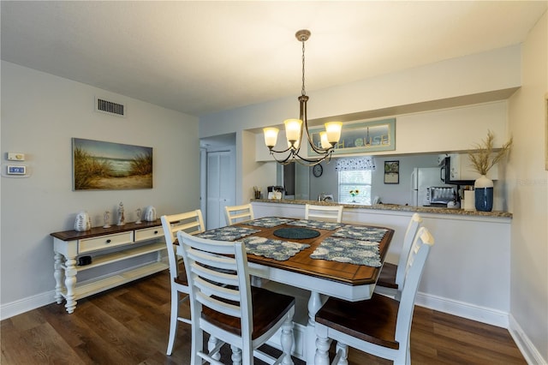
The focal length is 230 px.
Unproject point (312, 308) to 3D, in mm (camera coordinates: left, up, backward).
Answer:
(-242, -785, -1427)

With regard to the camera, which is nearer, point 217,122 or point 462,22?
point 462,22

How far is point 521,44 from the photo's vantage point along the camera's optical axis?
6.21ft

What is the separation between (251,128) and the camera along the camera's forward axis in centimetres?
346

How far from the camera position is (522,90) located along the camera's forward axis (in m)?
1.88

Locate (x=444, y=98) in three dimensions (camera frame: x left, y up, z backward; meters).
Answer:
(-1.62, 0.80, -2.18)

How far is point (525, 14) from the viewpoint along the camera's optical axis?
5.14ft

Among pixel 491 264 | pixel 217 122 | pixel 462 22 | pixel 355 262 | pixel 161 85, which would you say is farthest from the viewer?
pixel 217 122

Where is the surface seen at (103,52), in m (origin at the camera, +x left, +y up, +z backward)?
(1.53, 1.16, -2.05)

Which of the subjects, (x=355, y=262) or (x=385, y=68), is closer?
(x=355, y=262)

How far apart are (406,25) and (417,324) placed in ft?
8.21

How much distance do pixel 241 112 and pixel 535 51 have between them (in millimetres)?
3034

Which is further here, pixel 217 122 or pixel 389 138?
pixel 217 122

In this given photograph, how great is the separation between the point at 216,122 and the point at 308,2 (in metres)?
2.64

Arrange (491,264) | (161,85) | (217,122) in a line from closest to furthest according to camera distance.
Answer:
(491,264)
(161,85)
(217,122)

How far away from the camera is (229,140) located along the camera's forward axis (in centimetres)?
441

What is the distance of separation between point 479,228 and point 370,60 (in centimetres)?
190

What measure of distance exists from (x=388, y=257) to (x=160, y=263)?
3021 millimetres

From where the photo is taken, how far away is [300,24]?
1686 mm

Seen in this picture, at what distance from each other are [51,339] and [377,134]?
3690 mm

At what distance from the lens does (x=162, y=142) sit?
3.52 metres

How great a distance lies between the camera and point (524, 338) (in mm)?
1747

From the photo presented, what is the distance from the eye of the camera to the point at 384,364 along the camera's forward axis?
1.63m
